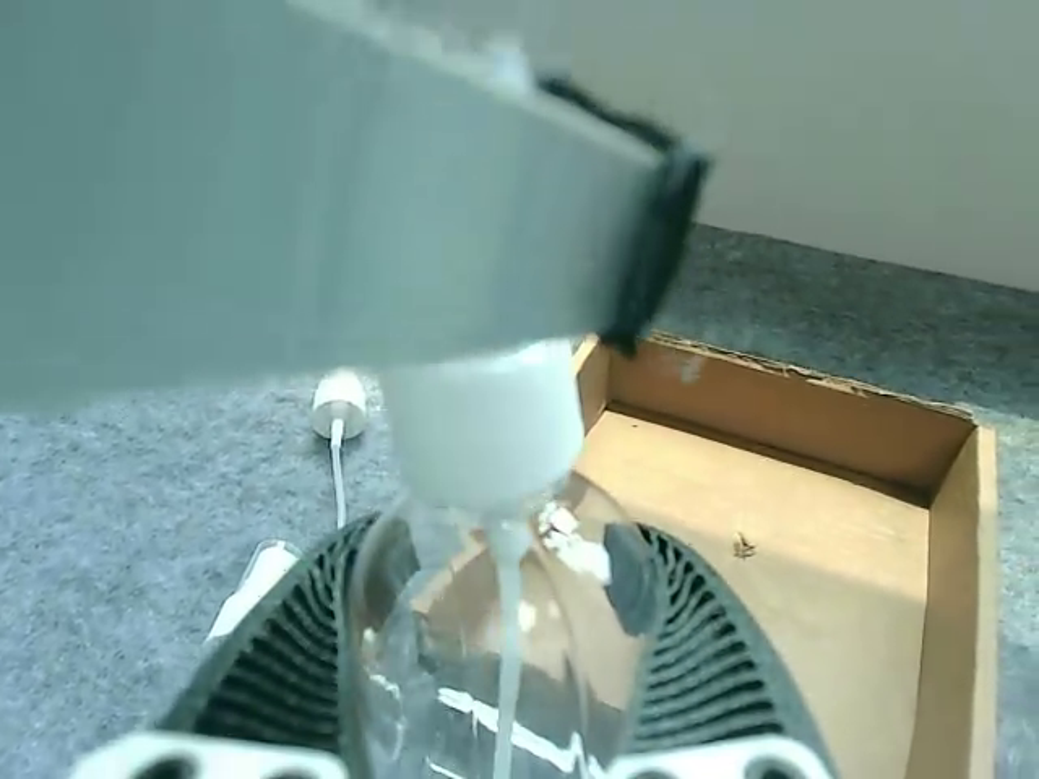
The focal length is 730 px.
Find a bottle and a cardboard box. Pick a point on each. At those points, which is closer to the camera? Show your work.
Bottle: at (504, 588), depth ≈ 9.0 cm
Cardboard box: at (856, 487), depth ≈ 29.4 cm
Comparison: 9.0 < 29.4
Answer: bottle
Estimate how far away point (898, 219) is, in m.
0.41
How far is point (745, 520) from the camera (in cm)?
28.3
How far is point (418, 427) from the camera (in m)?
0.08
